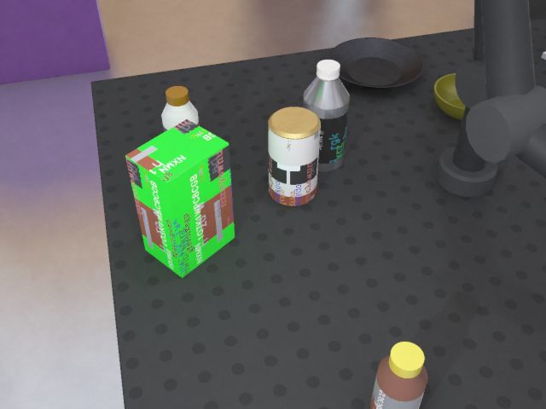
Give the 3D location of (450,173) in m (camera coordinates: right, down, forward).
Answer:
(0.240, -0.042, 0.837)

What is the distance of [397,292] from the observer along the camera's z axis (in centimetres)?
73.1

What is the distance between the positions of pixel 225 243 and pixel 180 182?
5.97 inches

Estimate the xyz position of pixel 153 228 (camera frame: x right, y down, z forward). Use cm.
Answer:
(-14.1, 2.9, 72.8)

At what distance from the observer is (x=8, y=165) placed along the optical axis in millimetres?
1971

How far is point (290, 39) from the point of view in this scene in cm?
255.4

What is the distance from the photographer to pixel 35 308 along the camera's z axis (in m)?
1.565

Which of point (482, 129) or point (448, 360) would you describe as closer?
point (482, 129)

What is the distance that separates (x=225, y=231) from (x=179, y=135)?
0.462ft

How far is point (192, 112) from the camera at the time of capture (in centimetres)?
83.9

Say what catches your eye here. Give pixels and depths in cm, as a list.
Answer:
- bottle (330, 112): 81.9 cm
- can (293, 155): 77.1 cm

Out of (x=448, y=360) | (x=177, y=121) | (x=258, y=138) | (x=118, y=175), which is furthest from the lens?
(x=258, y=138)

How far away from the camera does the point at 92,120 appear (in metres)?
2.146

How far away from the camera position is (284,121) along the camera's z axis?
772 millimetres

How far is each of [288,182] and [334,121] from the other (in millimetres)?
108

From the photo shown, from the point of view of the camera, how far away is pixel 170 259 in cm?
74.1

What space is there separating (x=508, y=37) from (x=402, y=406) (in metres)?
0.370

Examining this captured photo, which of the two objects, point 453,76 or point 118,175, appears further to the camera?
point 453,76
